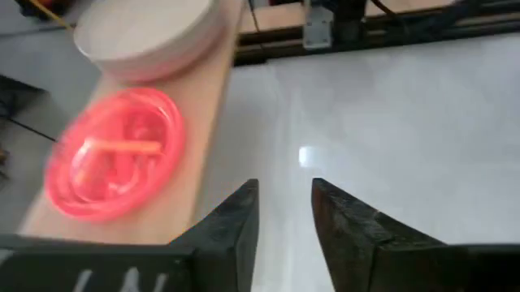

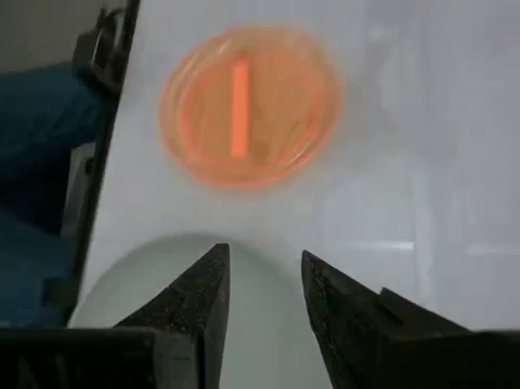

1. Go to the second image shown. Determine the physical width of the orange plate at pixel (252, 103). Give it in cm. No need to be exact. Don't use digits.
sixteen centimetres
